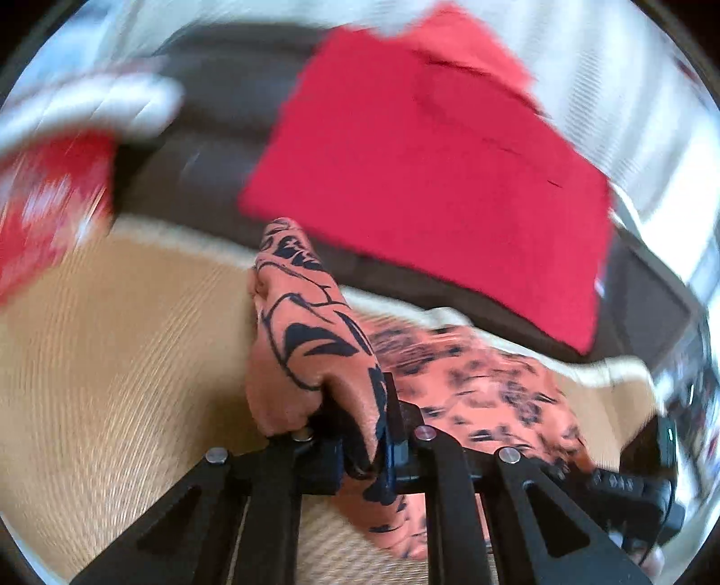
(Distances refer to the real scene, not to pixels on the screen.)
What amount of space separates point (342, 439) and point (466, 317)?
49.9cm

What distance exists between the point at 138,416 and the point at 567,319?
2.606 ft

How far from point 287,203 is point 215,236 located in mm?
140

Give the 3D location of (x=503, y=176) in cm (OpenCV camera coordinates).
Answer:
(30.4, -27.3, 47.5)

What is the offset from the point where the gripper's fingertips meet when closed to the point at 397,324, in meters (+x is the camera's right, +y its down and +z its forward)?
(0.047, -0.014, 0.198)

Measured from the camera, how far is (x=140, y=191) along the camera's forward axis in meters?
0.385

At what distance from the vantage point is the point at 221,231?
428 millimetres

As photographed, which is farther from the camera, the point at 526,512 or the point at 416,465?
the point at 416,465

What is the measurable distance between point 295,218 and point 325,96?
0.906 ft

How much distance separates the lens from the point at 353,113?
439 mm

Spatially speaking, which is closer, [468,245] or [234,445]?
[234,445]

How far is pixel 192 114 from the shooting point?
15.65 inches

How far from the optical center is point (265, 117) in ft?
1.395

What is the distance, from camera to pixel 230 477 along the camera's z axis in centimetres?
6.1

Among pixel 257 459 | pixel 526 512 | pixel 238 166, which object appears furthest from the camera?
pixel 238 166

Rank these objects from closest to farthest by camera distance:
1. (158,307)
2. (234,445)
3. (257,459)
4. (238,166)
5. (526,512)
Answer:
1. (526,512)
2. (257,459)
3. (234,445)
4. (158,307)
5. (238,166)

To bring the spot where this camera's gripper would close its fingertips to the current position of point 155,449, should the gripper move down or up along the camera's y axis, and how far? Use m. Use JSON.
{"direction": "down", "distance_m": 0.071}

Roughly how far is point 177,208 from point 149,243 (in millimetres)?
113

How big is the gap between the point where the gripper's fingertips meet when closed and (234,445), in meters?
0.119

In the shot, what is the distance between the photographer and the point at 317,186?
43.6 centimetres

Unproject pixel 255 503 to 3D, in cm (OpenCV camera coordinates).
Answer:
(-2.5, 4.8, 5.2)

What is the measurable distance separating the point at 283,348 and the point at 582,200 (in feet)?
2.611

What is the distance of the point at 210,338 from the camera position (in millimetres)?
238

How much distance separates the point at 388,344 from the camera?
0.297 m

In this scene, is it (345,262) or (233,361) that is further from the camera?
(345,262)

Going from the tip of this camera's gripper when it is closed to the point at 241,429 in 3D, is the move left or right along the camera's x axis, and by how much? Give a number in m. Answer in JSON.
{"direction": "left", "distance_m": 0.088}

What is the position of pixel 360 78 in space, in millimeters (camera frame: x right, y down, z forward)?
(6, -487, 441)
